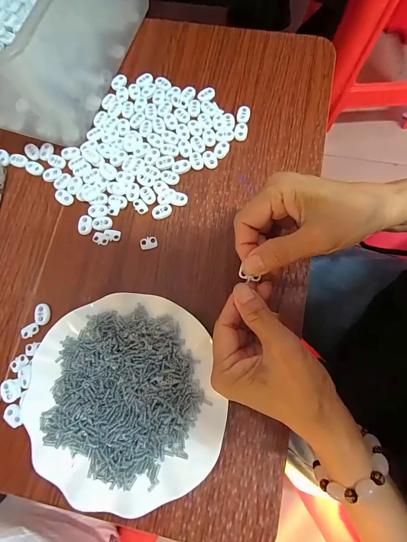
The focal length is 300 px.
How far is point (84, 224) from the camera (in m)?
0.33
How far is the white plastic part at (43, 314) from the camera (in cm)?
31.6
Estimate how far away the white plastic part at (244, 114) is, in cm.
36.1
